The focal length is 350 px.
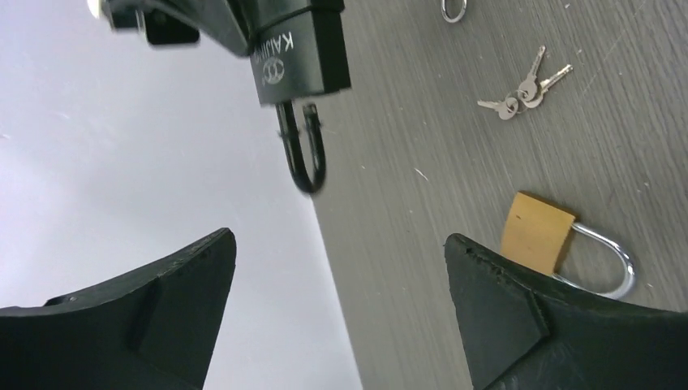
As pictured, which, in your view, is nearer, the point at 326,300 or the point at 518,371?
the point at 518,371

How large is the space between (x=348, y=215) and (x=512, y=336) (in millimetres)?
511

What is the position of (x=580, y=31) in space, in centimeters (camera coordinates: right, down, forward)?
(17.2, -12.0, 25.2)

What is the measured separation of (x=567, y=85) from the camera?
0.265 meters

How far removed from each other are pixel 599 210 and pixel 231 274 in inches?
10.60

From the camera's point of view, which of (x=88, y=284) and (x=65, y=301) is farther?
(x=88, y=284)

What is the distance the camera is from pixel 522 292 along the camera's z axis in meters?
0.084

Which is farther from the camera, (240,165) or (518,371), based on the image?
(240,165)

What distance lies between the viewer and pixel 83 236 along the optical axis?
546 mm

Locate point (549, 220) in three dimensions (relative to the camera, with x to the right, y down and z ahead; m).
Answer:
(0.167, 0.019, 0.283)

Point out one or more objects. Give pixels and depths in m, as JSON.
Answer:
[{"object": "brass padlock", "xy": [539, 236], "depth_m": 0.290}, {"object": "black padlock", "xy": [299, 49], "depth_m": 0.143}]

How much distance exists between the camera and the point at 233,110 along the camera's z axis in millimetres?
695

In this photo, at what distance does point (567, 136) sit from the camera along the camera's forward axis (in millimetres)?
273

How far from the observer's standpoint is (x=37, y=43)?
22.24 inches

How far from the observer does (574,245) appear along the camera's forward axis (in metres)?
0.285

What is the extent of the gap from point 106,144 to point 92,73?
127 millimetres

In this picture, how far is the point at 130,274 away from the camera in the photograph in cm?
9.6

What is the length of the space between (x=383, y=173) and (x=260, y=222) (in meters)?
0.297
